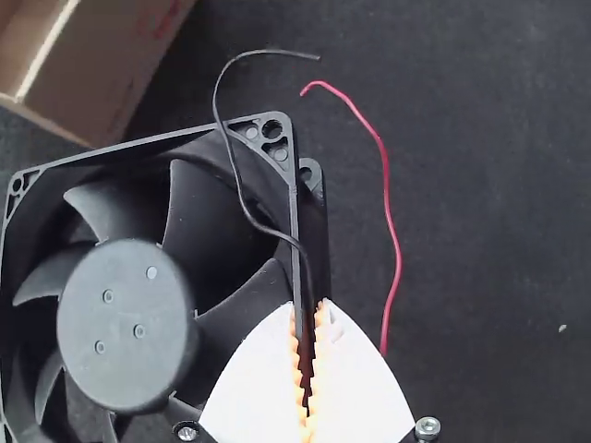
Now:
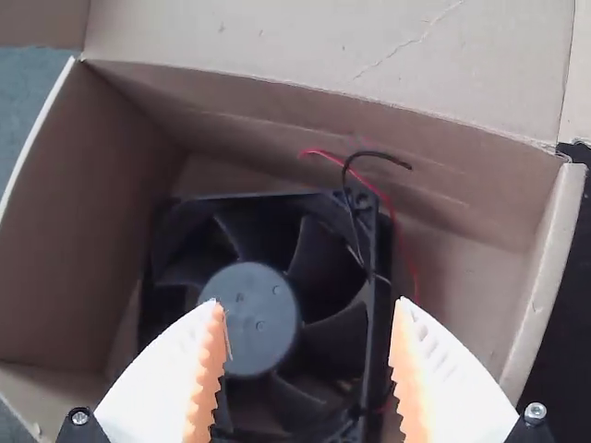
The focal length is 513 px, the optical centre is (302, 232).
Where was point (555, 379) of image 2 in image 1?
[211, 49]
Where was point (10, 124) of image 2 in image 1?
out of view
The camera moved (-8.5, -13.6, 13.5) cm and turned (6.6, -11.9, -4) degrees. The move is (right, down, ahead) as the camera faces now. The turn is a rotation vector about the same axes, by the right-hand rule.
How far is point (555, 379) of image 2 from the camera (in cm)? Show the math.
In image 1: (211, 49)
Lens distortion: too large to triangulate
Estimated depth ≈ 16.7 cm
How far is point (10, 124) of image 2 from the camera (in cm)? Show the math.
In image 1: out of view, so can't triangulate
Estimated depth ≈ 35.1 cm
